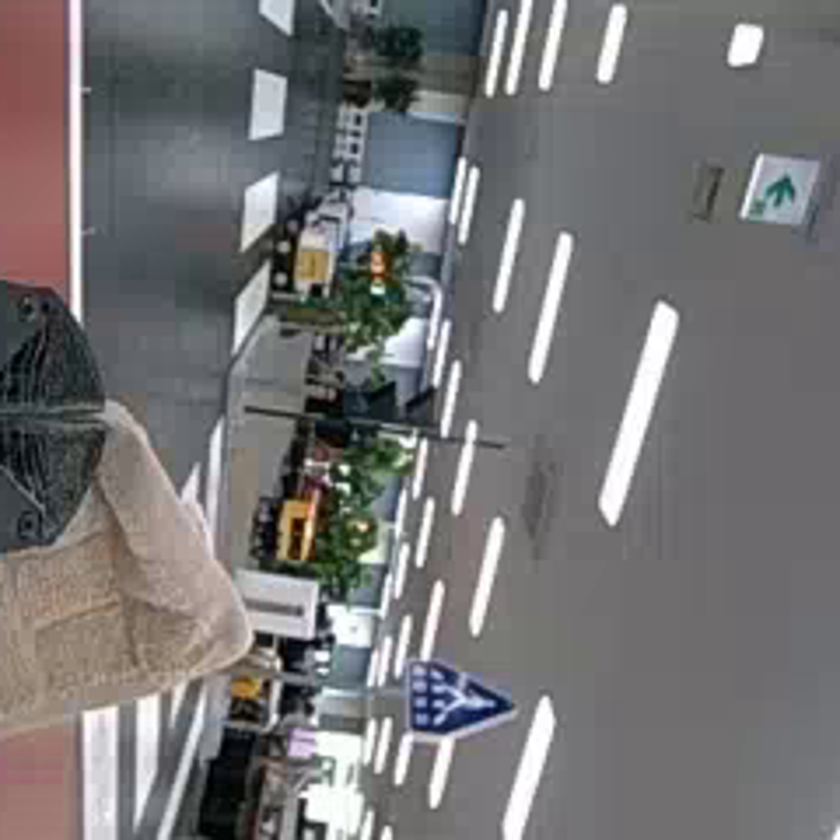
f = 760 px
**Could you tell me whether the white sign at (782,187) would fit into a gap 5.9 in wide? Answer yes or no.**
no

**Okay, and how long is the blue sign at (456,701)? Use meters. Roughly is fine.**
0.47 m

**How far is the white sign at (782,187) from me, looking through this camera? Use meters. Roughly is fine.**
2.69 m

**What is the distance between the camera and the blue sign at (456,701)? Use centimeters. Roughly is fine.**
332 cm

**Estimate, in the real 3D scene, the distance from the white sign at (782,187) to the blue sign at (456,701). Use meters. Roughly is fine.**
2.42 m

